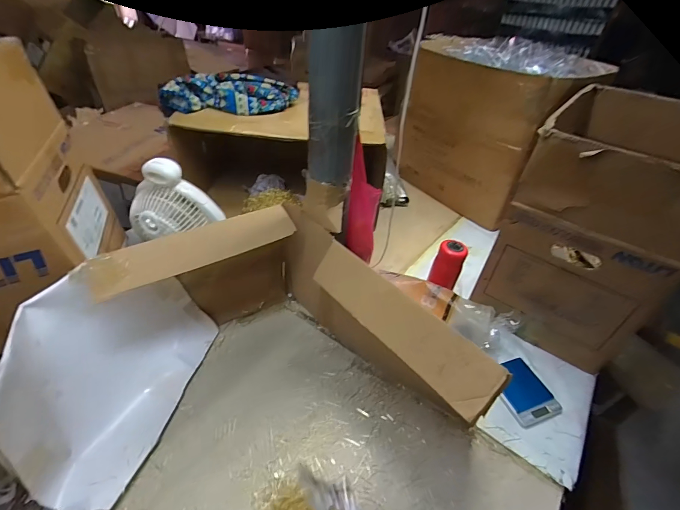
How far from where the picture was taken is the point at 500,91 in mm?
1059

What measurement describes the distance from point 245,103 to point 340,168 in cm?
56.2

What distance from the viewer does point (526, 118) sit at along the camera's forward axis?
101.7cm

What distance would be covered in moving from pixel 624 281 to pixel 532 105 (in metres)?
0.57

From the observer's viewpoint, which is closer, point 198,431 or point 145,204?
point 198,431

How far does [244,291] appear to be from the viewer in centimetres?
85.3

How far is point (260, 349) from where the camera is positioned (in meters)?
0.78

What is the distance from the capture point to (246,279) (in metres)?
0.85

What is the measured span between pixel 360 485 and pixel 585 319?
22.14 inches

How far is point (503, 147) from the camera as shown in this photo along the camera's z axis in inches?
43.37

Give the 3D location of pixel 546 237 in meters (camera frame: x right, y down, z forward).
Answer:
(0.420, -0.036, 0.700)

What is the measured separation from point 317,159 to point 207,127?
1.742 ft

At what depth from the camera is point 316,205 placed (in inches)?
26.94

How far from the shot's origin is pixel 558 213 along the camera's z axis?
690 mm

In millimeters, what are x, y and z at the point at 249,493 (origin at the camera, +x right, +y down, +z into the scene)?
(-148, 388, 560)

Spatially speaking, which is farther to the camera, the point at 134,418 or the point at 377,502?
the point at 134,418

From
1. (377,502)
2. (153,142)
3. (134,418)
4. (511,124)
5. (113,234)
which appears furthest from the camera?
(153,142)

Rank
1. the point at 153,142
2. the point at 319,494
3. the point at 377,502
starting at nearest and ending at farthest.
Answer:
the point at 319,494, the point at 377,502, the point at 153,142

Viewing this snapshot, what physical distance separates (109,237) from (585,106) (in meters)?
1.41

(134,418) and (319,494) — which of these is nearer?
(319,494)

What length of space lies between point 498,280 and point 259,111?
830 millimetres

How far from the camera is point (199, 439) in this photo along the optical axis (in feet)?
2.03

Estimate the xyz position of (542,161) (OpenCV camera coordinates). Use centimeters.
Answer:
(39.3, -18.2, 67.0)
